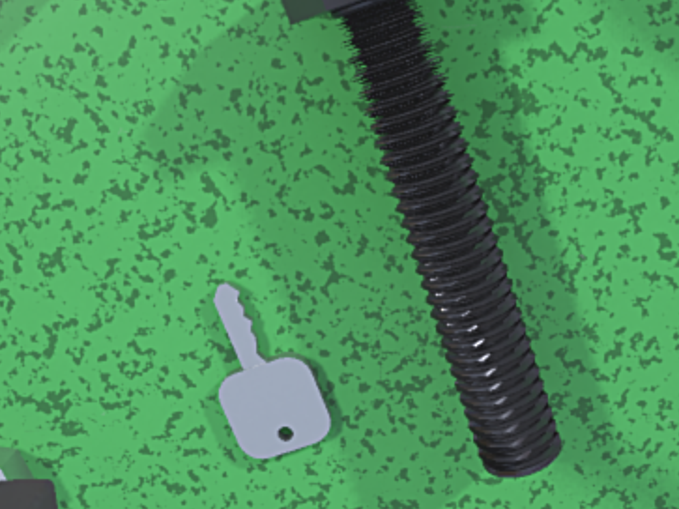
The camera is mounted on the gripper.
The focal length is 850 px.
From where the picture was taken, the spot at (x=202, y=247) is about 8.0 inches away.
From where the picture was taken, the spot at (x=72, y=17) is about 7.5 inches away.
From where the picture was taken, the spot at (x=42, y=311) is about 8.3 inches away.
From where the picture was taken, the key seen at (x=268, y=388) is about 8.2 inches away.
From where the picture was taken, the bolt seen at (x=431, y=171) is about 6.8 inches away.
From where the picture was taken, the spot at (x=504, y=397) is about 7.3 inches away.
